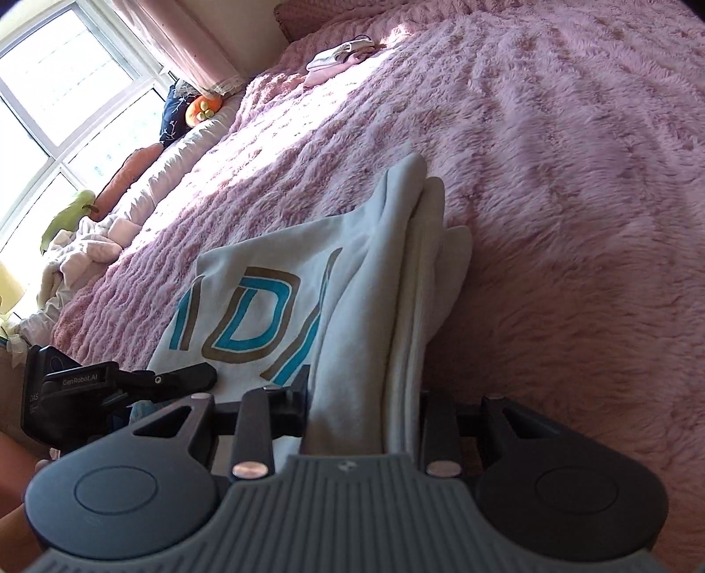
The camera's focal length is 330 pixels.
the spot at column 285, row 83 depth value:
118 cm
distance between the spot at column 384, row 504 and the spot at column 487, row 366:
11 cm
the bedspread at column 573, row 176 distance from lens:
18 cm
